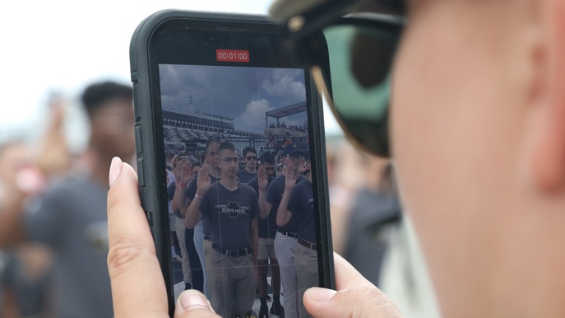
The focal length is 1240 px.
Distance between the smartphone at (x=238, y=191) and the dark sunglass lens at (x=361, y=79) please
[mm] Answer in a sentence.
Answer: The smartphone at (x=238, y=191) and the dark sunglass lens at (x=361, y=79) sit about 117 millimetres from each other.
How far from the surface at (x=479, y=303) is the black phone case at (x=159, y=184) in mm? Answer in a sentence.
Answer: Taking depth into account, the black phone case at (x=159, y=184) and the surface at (x=479, y=303) are 162 millimetres apart.
How far away from the viewer does the black phone case at (x=159, y=184) sit in mm? Answer in a sentence.
Answer: The picture puts the black phone case at (x=159, y=184) at a depth of 484 millimetres.
